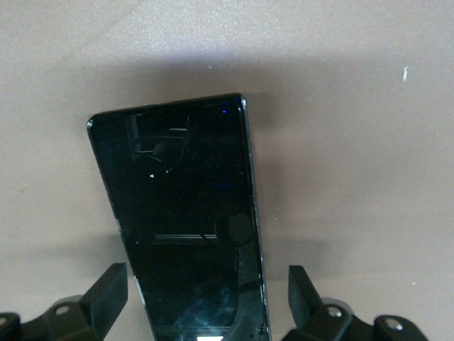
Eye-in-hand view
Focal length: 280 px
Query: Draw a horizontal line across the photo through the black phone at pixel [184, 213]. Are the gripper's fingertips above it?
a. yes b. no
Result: b
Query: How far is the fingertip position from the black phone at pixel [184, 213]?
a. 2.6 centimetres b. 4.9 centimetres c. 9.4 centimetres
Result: b
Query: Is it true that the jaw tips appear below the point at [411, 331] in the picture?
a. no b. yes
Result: a
